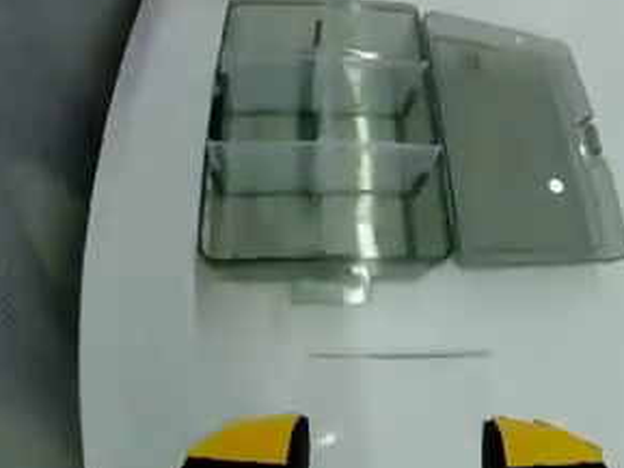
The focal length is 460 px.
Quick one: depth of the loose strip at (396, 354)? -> 229 mm
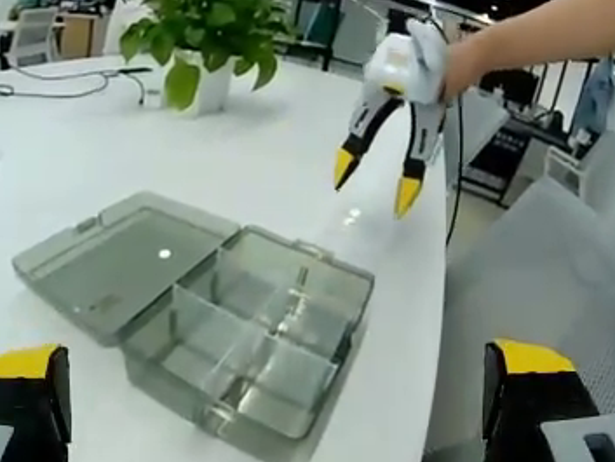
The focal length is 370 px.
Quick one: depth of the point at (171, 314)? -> 227 mm
